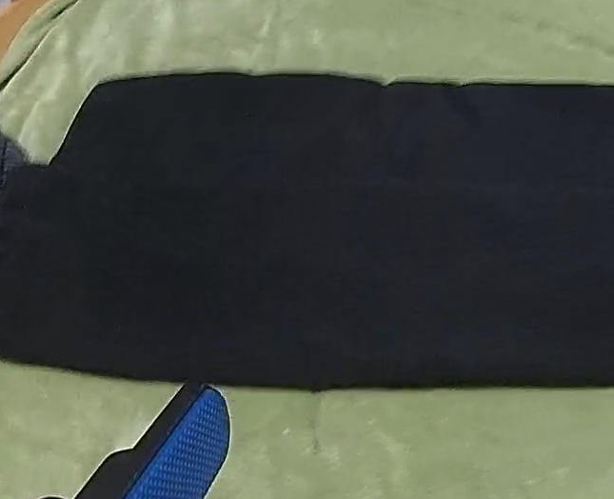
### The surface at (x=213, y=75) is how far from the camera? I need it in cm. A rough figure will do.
49 centimeters

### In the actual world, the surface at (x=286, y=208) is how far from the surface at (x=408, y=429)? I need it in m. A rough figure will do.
0.16 meters

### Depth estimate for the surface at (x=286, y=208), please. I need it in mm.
371 millimeters

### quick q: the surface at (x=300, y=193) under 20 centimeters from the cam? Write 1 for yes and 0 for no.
0

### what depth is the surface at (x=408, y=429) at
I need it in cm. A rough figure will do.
28 centimeters

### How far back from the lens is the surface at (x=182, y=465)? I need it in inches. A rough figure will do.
4 inches

